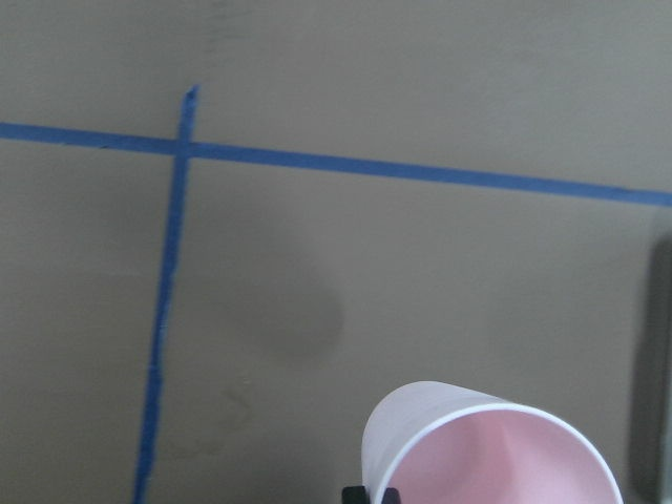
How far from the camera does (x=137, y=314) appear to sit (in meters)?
0.303

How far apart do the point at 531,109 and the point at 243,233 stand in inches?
8.43

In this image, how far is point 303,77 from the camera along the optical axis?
32.1 centimetres

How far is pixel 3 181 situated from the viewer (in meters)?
0.299

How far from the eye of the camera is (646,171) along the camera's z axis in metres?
0.343

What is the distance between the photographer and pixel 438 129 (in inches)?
12.95

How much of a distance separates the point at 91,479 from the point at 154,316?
0.104m

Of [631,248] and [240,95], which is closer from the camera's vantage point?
[240,95]

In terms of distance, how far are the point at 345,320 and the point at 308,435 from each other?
0.076 metres

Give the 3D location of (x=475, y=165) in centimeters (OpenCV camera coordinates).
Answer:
(9.4, -6.1, 33.0)

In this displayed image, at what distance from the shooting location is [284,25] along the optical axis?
1.055 feet

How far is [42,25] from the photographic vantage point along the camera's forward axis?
1.004ft

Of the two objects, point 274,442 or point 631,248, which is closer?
point 274,442

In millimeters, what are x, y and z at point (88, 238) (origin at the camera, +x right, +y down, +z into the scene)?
(-153, -10, 302)

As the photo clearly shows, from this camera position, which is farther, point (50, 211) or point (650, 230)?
point (650, 230)

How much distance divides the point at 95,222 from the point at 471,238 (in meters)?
0.242

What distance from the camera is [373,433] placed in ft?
0.681

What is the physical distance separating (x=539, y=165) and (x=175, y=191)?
0.797 ft

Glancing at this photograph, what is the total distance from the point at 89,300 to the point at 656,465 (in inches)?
15.27

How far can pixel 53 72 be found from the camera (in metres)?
0.305

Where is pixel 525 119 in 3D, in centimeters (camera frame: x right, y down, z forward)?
(13.0, -9.3, 33.6)
